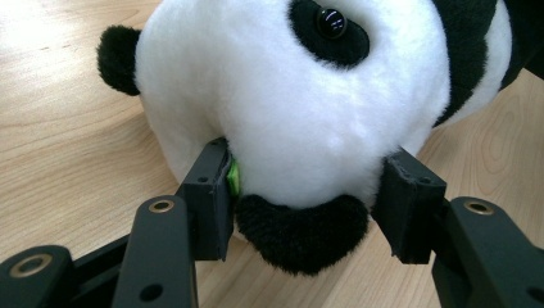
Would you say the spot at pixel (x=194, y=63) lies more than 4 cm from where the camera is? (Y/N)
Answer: Y.
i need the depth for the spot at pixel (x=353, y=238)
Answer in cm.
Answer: Around 7.9 cm.
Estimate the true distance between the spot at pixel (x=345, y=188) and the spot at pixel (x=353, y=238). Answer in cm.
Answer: Approximately 1.4 cm.
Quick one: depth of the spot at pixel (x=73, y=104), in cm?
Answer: I'd estimate 15.3 cm.
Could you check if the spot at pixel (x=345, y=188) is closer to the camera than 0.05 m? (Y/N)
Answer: N.
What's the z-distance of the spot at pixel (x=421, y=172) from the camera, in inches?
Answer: Depth: 2.9 in.
